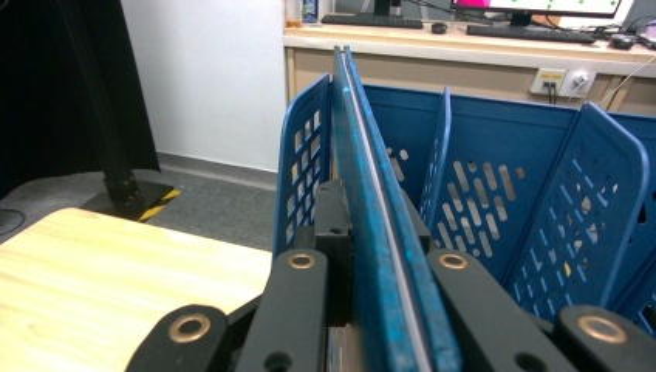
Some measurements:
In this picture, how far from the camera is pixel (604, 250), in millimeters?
Roughly 158 mm.
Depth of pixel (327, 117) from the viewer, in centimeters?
Depth: 24.1 cm.
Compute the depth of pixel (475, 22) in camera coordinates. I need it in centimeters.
I'd estimate 149.4 cm.
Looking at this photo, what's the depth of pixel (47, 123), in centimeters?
I'd estimate 135.9 cm.
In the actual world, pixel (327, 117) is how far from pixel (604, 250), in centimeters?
Best guess: 17.5 cm.
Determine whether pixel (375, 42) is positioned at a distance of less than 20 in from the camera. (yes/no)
no
